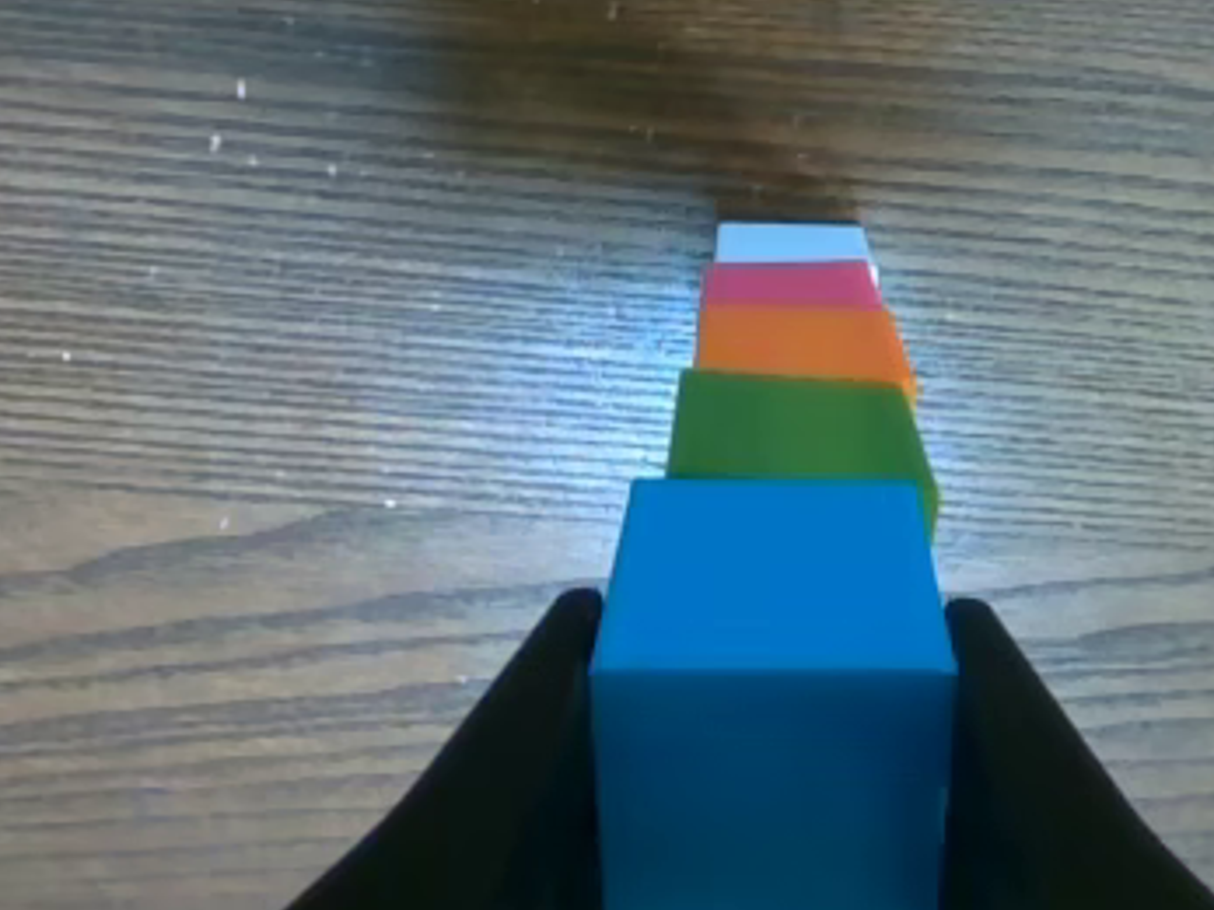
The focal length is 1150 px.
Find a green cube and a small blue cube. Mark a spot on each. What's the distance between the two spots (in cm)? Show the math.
Green cube: pixel (764, 425), depth ≈ 12.2 cm
Small blue cube: pixel (774, 663), depth ≈ 8.3 cm
Offset in the image plane ≈ 1.4 cm
Depth offset = 12.2 - 8.3 = 3.9 cm
Straight-line distance = √(offset in the image plane² + depth offset²) = √(1.4² + 3.9²) = 4.1 cm
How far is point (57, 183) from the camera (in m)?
0.201
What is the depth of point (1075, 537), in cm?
22.5
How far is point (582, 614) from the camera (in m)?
0.093
